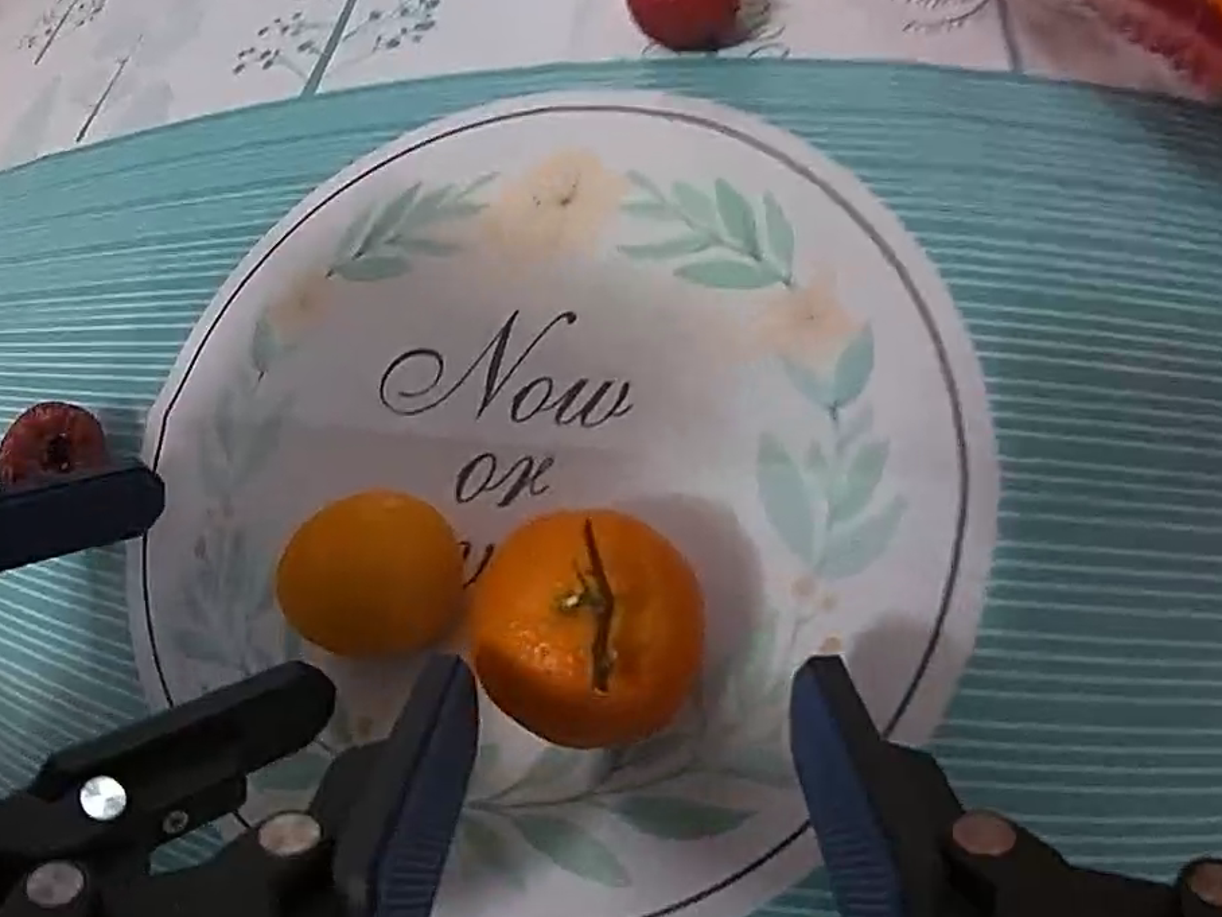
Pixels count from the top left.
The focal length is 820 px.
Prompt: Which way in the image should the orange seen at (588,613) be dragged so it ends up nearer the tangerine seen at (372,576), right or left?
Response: left

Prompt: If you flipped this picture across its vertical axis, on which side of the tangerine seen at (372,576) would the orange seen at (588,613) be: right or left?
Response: left

